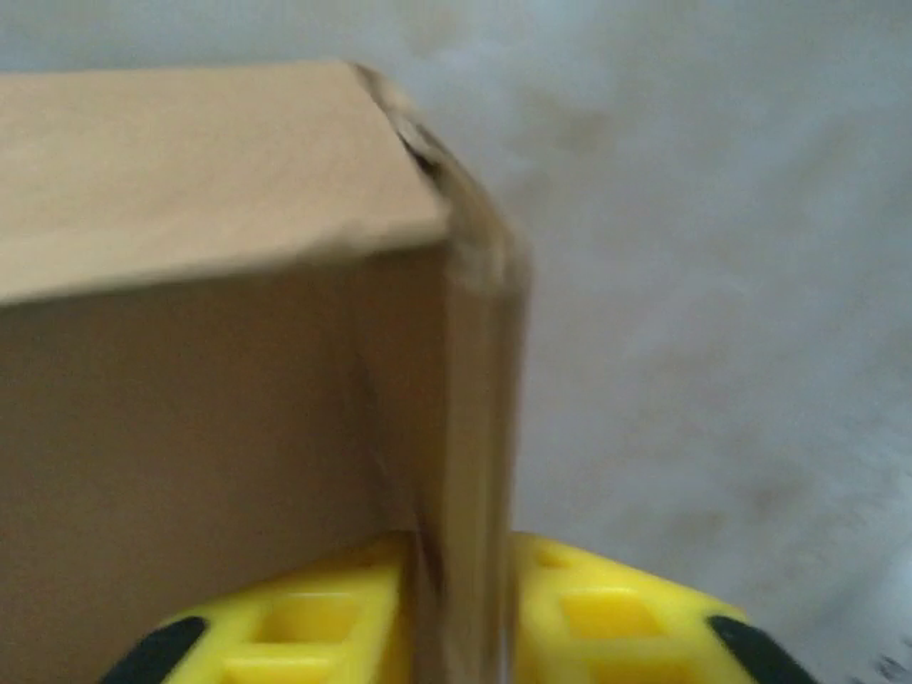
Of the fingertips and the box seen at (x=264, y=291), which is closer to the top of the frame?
The box seen at (x=264, y=291) is nearer the top of the frame than the fingertips.
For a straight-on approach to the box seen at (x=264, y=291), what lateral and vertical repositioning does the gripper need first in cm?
About 3.5cm left and 3.8cm up.
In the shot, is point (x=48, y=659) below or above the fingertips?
In the shot, point (x=48, y=659) is below the fingertips.
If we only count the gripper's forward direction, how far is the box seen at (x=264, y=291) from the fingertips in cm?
2.6cm.
